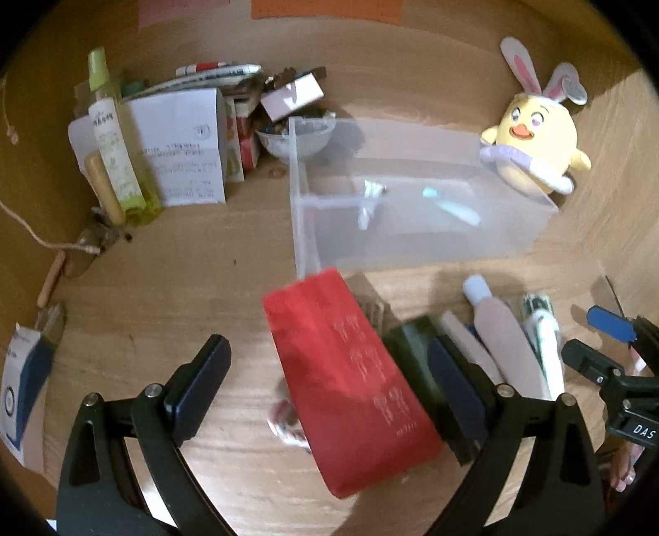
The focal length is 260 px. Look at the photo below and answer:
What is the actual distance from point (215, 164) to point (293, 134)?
3.56 inches

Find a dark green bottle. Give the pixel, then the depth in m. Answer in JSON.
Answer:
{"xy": [413, 351], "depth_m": 0.126}

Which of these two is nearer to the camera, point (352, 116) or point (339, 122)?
point (339, 122)

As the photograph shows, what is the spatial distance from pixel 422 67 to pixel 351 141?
198 millimetres

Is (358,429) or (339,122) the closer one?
(358,429)

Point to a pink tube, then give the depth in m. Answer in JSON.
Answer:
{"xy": [504, 335], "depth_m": 0.145}

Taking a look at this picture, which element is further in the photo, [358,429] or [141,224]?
[141,224]

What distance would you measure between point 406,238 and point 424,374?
0.102 meters

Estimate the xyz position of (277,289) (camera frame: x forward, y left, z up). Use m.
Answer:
(0.194, 0.040, -0.016)

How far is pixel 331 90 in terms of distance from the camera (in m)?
0.309

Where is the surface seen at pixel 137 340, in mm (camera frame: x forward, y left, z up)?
(153, 152, -58)

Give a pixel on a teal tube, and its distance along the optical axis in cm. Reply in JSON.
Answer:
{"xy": [454, 210], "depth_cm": 16.3}

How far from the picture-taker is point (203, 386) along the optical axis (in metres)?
0.077

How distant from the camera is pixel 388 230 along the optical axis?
0.172 meters

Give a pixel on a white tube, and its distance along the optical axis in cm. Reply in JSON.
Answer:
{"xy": [369, 198], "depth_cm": 14.8}

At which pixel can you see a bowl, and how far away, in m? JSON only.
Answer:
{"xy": [278, 143], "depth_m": 0.275}

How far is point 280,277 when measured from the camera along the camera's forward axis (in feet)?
0.659

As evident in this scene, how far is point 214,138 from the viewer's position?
205 mm

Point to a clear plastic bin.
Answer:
(413, 243)

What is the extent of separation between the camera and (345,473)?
83mm

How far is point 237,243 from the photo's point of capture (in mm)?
225

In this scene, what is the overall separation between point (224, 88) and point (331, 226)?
0.604ft

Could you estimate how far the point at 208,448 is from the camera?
113 mm
